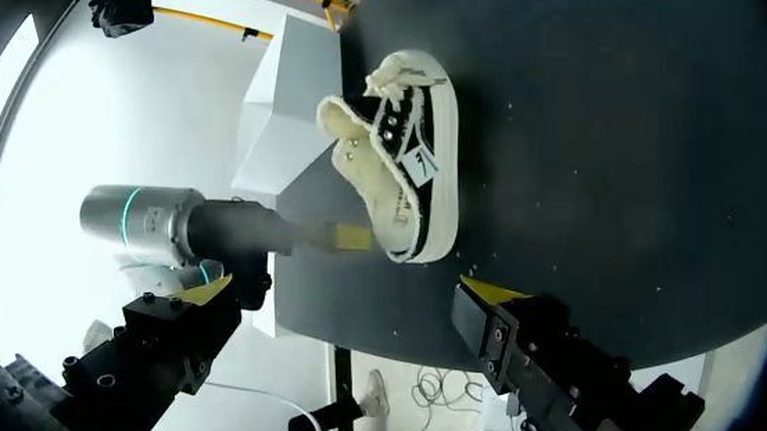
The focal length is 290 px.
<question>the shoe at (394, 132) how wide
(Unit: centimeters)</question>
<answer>Probably around 12.3cm.</answer>
